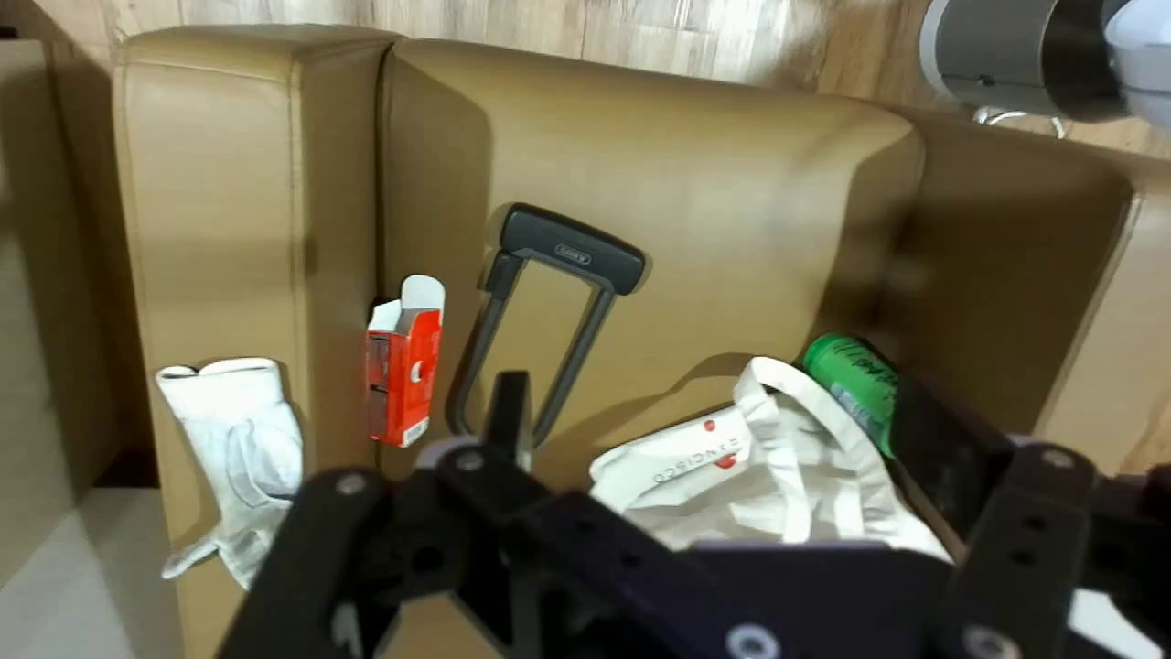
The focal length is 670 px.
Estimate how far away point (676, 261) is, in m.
0.677
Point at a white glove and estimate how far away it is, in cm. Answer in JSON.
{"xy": [241, 458], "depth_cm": 42.7}
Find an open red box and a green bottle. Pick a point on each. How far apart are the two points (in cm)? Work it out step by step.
Open red box: pixel (402, 371), depth ≈ 66.4 cm
Green bottle: pixel (852, 380), depth ≈ 69.9 cm
Gap in the image plane ≈ 45.9 cm
Depth gap = 69.9 - 66.4 = 3.5 cm
Total distance = √(gap in the image plane² + depth gap²) = √(45.9² + 3.5²) = 46.0 cm
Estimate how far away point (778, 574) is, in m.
0.091
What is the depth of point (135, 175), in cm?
38.1
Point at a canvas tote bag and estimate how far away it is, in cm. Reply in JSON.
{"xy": [694, 458], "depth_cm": 74.4}
